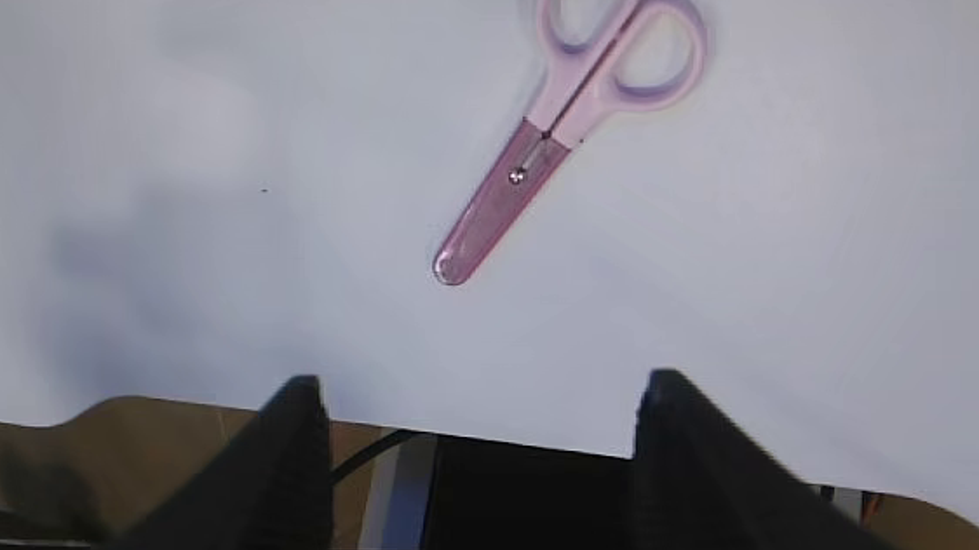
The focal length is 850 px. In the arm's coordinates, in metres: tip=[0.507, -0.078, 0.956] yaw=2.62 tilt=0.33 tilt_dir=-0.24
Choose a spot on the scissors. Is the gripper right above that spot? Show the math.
Scissors: at (572, 105)
Spot straight below the gripper: (631, 55)
Gap right in the image ~ -0.016 m
Gap up in the image ~ -0.016 m
Image right, in the arm's axes = (cos(yaw), sin(yaw)) = (cos(2.62), sin(2.62)) = (-0.867, 0.498)
Image up, in the arm's axes = (-sin(yaw), cos(yaw)) = (-0.498, -0.867)
Move = gap right * image right + gap up * image up = -0.016 * (-0.867, 0.498) + (-0.016) * (-0.498, -0.867) = (0.022, 0.006) m
Goal = tip + move = (0.507, -0.078) + (0.022, 0.006) = (0.529, -0.072) m
Length of the move = sqrt(0.022**2 + 0.006**2) = 0.023 m
Lined up (within 0.02 m)? 0.023 >= 0.02, so no
